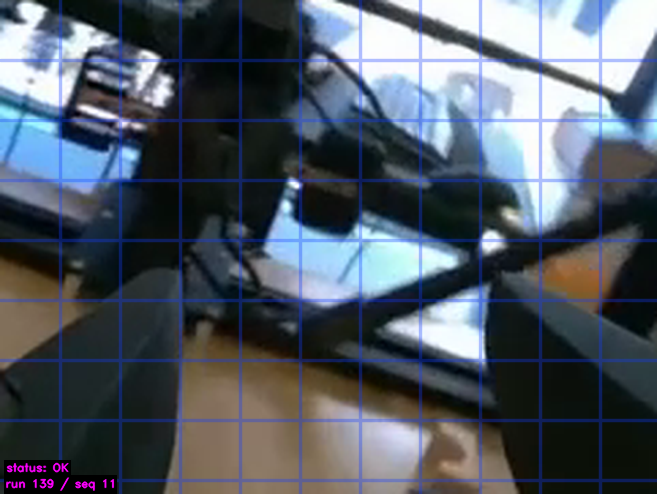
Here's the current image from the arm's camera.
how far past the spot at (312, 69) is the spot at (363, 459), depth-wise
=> 4.7 inches
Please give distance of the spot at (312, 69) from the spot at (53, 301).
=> 11.3 inches
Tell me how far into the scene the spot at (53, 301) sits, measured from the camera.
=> 26.5 inches
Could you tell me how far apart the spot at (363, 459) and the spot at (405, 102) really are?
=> 31.4 inches
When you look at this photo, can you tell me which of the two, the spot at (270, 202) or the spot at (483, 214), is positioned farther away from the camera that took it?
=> The spot at (483, 214)
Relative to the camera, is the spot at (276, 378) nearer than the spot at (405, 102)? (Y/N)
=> Y
